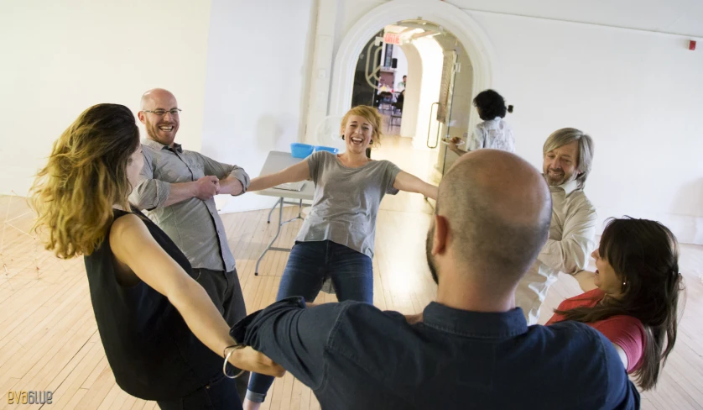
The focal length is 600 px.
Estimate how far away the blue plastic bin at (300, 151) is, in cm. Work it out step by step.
Edges: (290, 146), (314, 149)
Actual span ~ 23.1 cm
Span in pixels = sqrt((314 - 290)**2 + (149 - 146)**2) = 24 px
Depth = focal length * actual span / span in pixels = 600 * 23.1 / 24 = 577.5 cm
